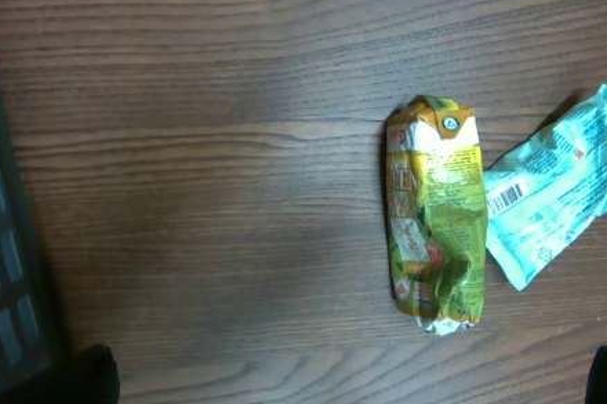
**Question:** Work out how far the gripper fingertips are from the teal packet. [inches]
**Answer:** 10.2

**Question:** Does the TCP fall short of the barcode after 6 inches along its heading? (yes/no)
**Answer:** yes

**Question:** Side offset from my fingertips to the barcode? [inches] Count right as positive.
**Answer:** 4.3

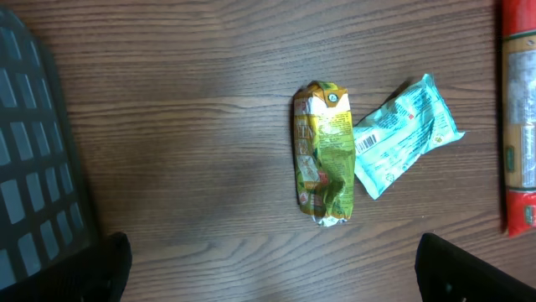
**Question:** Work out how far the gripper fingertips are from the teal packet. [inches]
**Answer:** 10.3

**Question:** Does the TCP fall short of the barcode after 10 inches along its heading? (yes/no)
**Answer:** no

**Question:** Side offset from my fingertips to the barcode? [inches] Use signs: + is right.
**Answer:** 4.3

